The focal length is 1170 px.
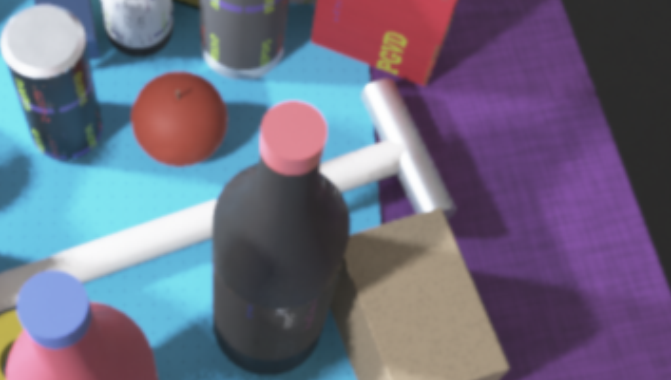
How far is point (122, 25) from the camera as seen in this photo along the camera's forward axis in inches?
32.99

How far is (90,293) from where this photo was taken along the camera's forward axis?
0.801m

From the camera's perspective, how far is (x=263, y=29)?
81.7 centimetres

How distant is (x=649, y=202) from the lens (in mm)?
1585

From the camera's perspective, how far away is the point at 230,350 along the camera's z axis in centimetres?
76.7

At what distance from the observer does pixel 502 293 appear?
834mm

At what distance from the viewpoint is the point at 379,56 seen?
876mm

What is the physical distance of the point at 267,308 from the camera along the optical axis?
65.4 cm

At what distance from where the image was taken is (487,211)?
857 mm
